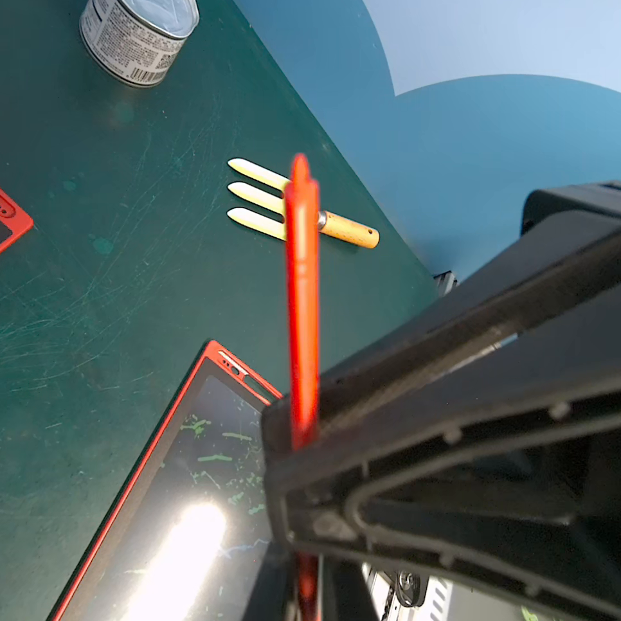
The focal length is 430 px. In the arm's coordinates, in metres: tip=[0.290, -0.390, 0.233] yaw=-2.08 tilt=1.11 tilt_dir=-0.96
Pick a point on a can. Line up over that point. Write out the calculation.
Can: at (140, 15)
Where the gripper would land: (310, 529)
Error right in the image ≈ -0.033 m
Error up in the image ≈ 0.307 m
Image right, in the arm's axes = (cos(yaw), sin(yaw)) = (cos(-2.08), sin(-2.08)) = (-0.487, -0.873)
Image up, in the arm's axes = (-sin(yaw), cos(yaw)) = (0.873, -0.487)
Move = error right × image right + error up × image up = -0.033 × (-0.487, -0.873) + 0.307 × (0.873, -0.487) = (0.284, -0.121) m
Target = tip + move = (0.290, -0.390) + (0.284, -0.121) = (0.574, -0.511) m
Length of the move = √(0.284² + (-0.121)²) = 0.309 m
Lined up already (within 0.02 m)? 0.309 ≥ 0.02, so no
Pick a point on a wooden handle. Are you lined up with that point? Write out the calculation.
Wooden handle: at (341, 229)
Where the gripper would land: (310, 529)
Error right in the image ≈ 0.218 m
Error up in the image ≈ 0.266 m
Image right, in the arm's axes = (cos(yaw), sin(yaw)) = (cos(-2.08), sin(-2.08)) = (-0.487, -0.873)
Image up, in the arm's axes = (-sin(yaw), cos(yaw)) = (0.873, -0.487)
Move = error right × image right + error up × image up = 0.218 × (-0.487, -0.873) + 0.266 × (0.873, -0.487) = (0.126, -0.320) m
Target = tip + move = (0.290, -0.390) + (0.126, -0.320) = (0.416, -0.710) m
Length of the move = √(0.126² + (-0.320)²) = 0.344 m
Lined up (within 0.02 m)? 0.344 ≥ 0.02, so no
